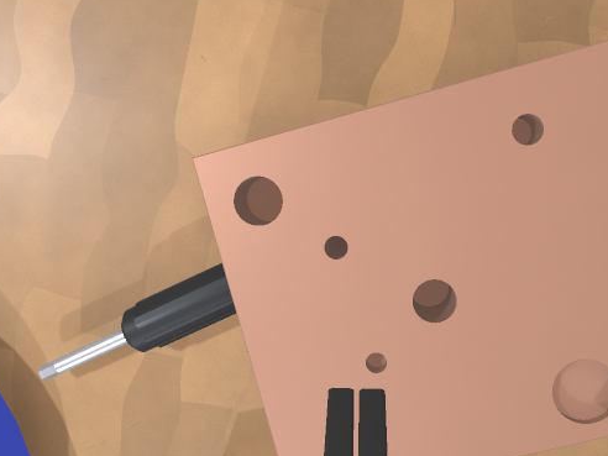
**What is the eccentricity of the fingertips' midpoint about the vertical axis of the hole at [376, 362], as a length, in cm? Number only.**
1.9

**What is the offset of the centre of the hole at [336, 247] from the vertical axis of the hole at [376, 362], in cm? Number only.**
4.8

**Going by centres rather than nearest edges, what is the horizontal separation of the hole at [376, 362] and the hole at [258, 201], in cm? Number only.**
7.9

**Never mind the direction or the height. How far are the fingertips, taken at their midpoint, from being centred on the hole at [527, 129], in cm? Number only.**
9.4

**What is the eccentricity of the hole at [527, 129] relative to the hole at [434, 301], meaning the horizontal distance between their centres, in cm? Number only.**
7.4

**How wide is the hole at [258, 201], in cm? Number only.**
1.9

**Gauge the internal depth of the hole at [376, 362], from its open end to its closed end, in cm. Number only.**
0.7

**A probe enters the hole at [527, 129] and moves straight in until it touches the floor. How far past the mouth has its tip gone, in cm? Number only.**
1.8

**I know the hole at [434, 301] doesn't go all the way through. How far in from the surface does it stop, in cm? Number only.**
2.9

